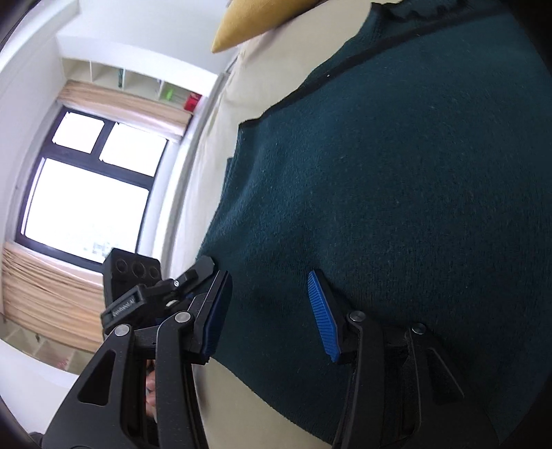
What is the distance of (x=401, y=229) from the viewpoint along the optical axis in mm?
81

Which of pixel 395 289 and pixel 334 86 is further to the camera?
pixel 334 86

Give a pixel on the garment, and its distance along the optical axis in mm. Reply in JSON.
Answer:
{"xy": [397, 189], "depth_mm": 85}

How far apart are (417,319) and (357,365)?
0.120 feet

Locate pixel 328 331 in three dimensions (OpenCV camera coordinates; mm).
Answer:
(24, 44, 76)

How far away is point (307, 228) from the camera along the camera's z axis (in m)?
0.127

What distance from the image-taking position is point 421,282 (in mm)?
68

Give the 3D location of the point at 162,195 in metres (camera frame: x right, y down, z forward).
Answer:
(-1.304, -0.324, 2.357)

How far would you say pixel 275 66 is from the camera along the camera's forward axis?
0.252 meters

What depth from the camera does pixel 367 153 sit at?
10.3 centimetres

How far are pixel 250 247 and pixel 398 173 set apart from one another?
0.377ft

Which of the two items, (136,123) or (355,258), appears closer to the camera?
(355,258)

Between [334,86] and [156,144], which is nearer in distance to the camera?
[334,86]

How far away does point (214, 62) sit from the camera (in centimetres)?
161.0

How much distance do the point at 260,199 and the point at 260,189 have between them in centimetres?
1.0

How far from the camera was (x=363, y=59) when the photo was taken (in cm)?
11.1

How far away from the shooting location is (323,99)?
0.462 feet

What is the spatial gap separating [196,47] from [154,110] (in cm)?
102.4
